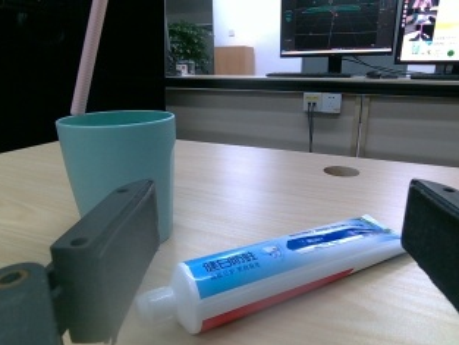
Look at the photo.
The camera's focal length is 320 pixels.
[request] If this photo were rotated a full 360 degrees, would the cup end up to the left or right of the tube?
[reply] left
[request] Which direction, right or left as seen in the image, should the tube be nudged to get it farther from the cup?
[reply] right
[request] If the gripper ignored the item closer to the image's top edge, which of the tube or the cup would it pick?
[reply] the tube
